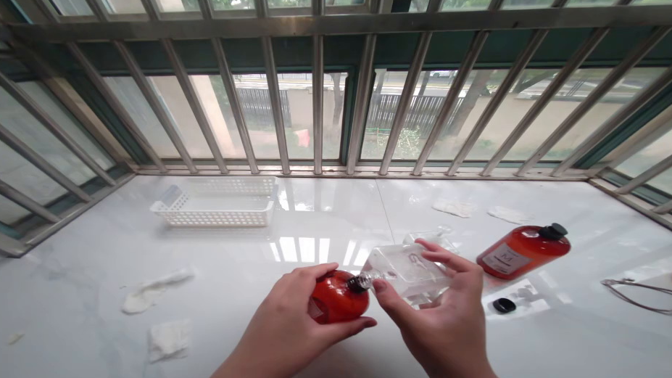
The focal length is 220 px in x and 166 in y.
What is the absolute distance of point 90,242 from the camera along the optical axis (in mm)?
436

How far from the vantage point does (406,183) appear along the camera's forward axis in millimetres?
724

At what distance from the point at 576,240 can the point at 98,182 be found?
1500 mm

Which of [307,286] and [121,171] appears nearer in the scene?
[307,286]

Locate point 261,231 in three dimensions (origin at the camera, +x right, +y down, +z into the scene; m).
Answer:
(-0.168, 0.127, 0.475)

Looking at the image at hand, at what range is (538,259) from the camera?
1.187ft

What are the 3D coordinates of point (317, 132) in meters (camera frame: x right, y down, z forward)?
(-0.051, -0.189, 0.614)

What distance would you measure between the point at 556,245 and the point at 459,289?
254 mm

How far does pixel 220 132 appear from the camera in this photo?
2.06m

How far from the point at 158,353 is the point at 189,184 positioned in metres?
0.46

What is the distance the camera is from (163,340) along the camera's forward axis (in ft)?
0.86

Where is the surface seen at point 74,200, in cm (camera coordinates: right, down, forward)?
(-69.8, 3.7, 52.6)

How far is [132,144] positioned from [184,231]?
45.2 centimetres

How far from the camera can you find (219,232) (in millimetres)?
473

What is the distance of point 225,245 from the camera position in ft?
1.42

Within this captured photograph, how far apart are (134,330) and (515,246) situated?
0.62 metres

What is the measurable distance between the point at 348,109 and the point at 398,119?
0.13 metres

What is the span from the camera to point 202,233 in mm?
468

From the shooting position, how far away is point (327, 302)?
229 millimetres
